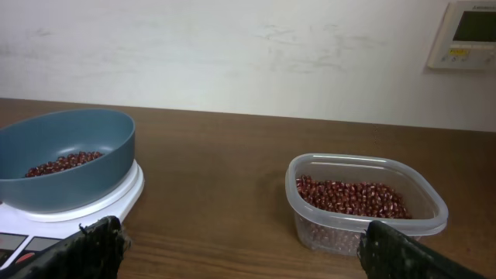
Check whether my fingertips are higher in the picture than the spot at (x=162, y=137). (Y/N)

N

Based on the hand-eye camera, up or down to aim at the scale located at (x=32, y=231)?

down

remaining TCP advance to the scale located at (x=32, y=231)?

134 millimetres

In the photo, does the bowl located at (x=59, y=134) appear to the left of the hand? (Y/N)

Y

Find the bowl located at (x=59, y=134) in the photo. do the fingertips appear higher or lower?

lower

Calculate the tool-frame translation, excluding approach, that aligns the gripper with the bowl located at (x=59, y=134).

left 272 millimetres, down 73 millimetres

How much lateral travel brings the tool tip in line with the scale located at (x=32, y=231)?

left 236 millimetres

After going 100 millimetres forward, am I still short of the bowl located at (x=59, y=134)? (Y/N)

Y

